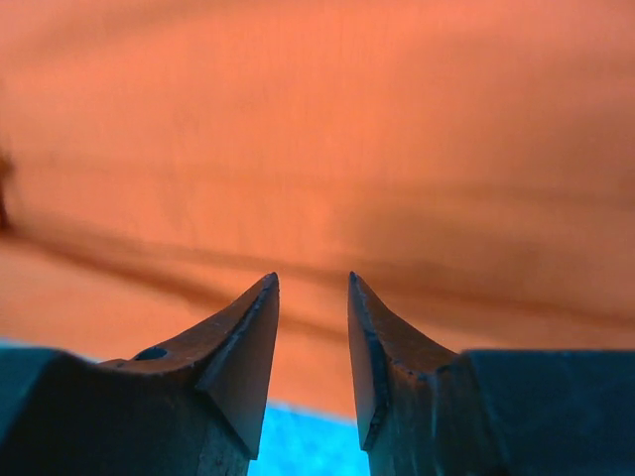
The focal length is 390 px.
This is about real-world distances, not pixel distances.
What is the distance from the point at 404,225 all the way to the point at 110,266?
16.3cm

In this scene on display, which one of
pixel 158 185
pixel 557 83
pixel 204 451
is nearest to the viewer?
pixel 204 451

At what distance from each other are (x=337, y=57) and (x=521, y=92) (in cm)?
7.6

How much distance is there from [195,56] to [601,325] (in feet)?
0.714

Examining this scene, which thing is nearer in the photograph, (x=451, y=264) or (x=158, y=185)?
(x=451, y=264)

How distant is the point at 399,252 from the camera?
18.1 centimetres

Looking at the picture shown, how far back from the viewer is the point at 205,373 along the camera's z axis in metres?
0.069

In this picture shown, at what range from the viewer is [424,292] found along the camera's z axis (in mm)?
183

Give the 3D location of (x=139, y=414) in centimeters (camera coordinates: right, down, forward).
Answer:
(-2.5, 2.4, 5.1)

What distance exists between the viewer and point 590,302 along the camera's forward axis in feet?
0.549

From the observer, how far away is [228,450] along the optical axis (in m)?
0.084

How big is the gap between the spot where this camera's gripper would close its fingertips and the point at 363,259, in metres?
0.043

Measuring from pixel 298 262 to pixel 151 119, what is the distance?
101 millimetres

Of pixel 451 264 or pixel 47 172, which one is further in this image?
pixel 47 172

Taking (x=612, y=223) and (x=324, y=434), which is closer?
(x=612, y=223)

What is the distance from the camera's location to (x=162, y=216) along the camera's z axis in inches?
7.92

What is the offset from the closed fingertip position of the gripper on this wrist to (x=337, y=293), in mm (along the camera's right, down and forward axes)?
(11, 10, 43)

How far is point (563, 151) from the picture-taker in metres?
0.156

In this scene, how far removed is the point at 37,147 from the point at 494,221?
0.236 metres

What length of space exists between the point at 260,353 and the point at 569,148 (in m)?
0.142

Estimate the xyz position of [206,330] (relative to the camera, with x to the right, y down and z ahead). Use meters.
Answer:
(-0.028, 0.022, 0.091)

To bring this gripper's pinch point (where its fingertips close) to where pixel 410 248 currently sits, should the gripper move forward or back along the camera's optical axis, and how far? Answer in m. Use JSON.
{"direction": "forward", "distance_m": 0.030}

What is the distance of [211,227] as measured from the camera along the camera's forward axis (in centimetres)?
19.8

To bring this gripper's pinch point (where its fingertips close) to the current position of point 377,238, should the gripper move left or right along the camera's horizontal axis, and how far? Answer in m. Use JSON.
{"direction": "right", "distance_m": 0.029}

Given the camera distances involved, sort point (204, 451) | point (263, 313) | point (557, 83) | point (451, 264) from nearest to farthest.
point (204, 451), point (263, 313), point (557, 83), point (451, 264)

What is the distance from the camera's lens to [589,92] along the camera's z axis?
149mm

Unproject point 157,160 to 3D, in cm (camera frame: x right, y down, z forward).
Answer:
(-8.4, -3.8, 19.4)
